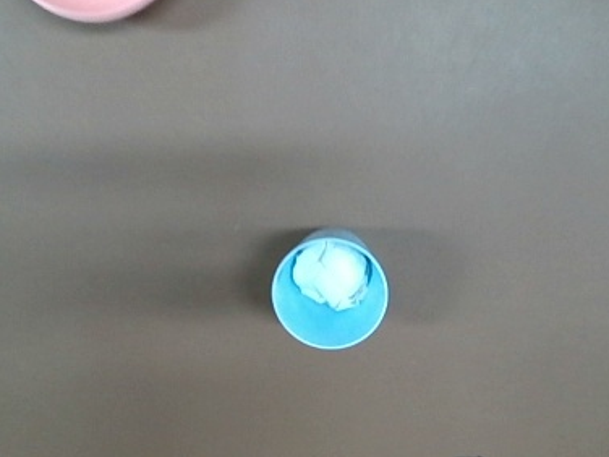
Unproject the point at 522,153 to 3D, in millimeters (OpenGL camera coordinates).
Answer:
(159, 55, -455)

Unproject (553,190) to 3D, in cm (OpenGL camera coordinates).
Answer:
(18.3, 2.8, -45.9)

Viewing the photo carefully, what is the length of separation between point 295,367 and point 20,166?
0.878 feet

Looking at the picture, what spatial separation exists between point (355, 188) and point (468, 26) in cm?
13.9

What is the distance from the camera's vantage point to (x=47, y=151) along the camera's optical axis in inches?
19.02

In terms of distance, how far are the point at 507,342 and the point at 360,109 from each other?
21.5 centimetres

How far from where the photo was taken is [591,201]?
1.504 ft

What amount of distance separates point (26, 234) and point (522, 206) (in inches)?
15.15

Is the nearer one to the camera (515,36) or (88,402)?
(515,36)

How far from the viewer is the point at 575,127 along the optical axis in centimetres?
44.7

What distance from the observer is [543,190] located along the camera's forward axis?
459 millimetres

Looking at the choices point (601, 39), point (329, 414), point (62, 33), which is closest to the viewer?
point (601, 39)

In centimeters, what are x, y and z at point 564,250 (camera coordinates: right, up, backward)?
(19.6, -1.7, -46.8)

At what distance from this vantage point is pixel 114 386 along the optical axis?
1.718 ft

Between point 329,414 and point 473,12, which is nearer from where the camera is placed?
point 473,12

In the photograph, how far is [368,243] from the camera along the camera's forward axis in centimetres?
48.0

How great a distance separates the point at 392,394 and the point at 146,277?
0.719ft

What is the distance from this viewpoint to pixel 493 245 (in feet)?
1.55

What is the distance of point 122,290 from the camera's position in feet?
1.65

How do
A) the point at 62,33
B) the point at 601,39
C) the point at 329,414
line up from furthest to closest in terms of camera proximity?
1. the point at 329,414
2. the point at 62,33
3. the point at 601,39

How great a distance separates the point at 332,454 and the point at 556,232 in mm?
255

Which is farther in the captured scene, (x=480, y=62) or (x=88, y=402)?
(x=88, y=402)

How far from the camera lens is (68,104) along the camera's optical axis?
1.555ft
